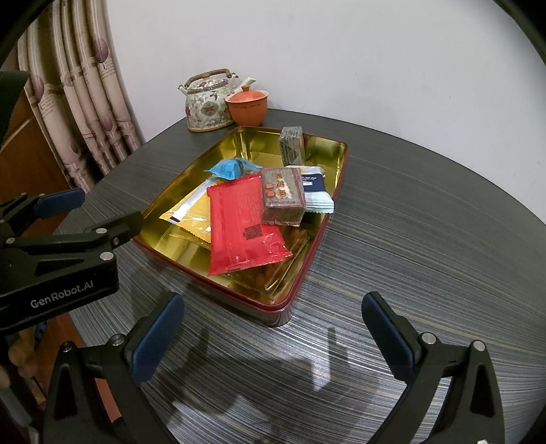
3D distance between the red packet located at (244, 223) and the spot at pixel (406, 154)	14 inches
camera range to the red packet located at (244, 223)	7 inches
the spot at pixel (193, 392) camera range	5 inches
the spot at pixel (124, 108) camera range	28 inches
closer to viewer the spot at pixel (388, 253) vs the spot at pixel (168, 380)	the spot at pixel (168, 380)
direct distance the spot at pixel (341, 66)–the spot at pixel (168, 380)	23 inches
